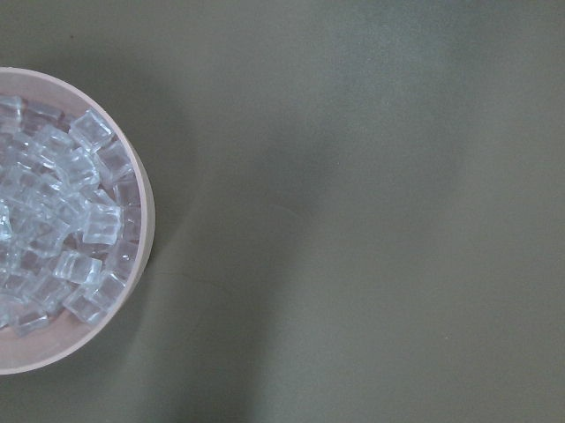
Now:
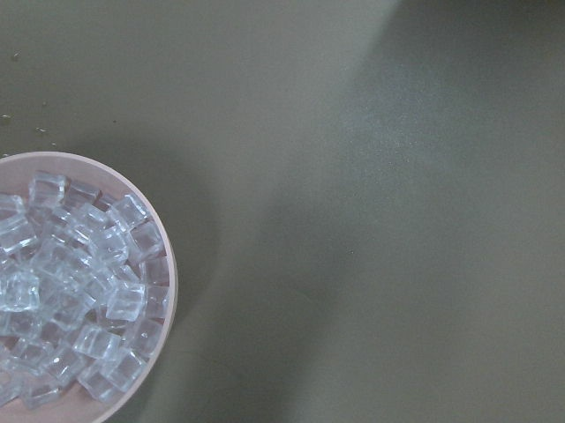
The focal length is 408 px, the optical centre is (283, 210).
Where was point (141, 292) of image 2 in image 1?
[117, 214]
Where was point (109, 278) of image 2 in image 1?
[83, 202]
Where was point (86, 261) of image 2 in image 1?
[56, 187]
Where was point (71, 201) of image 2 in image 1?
[31, 124]
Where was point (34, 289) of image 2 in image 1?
[5, 218]
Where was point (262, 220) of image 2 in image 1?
[241, 135]
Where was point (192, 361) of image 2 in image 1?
[181, 282]
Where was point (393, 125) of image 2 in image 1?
[378, 20]
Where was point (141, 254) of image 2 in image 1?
[112, 175]
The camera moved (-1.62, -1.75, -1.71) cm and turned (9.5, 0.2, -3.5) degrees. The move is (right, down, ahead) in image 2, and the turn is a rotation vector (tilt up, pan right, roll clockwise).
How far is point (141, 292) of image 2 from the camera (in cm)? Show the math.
In image 1: (117, 214)
Lens distortion: small
Corrected for the turn = (117, 214) rotated by (-9.5, -0.2, 3.5) degrees = (111, 272)
Disparity in x = 111 - 141 = -30 px
Pixels from centre = 111 - 283 = -172 px
Depth = (focal length × move right - pixels from centre × move ahead) / disparity = (408 × (-1.62) - (-172) × (-1.71)) / (-30) = (-660.96 - 294.12) / (-30) = -955.08 / (-30) = 31.8 cm
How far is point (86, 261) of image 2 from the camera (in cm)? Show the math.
In image 1: (56, 187)
Lens distortion: small
Corrected for the turn = (56, 187) rotated by (-9.5, -0.2, 3.5) degrees = (54, 241)
Disparity in x = 54 - 86 = -32 px
Pixels from centre = 54 - 283 = -229 px
Depth = (focal length × move right - pixels from centre × move ahead) / disparity = (408 × (-1.62) - (-229) × (-1.71)) / (-32) = (-660.96 - 391.59) / (-32) = -1052.55 / (-32) = 32.9 cm
